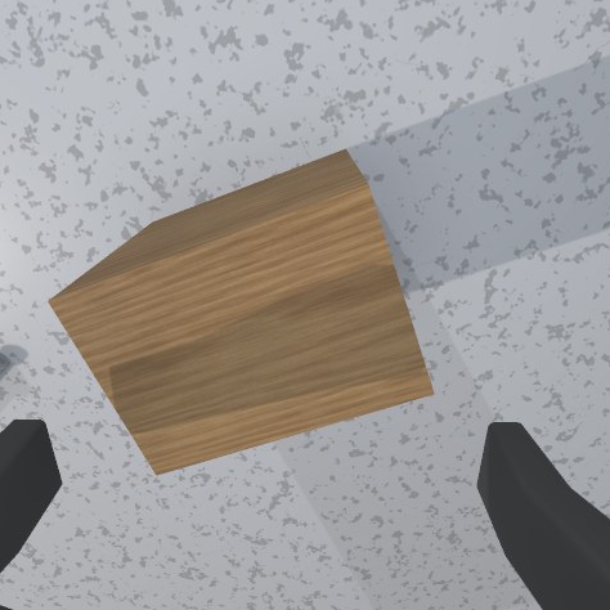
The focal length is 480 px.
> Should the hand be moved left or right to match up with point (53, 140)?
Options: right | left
left
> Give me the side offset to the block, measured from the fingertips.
left by 0.5 cm
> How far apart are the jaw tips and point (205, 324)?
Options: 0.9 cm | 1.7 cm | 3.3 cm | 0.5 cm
3.3 cm
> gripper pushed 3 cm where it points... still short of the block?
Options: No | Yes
No
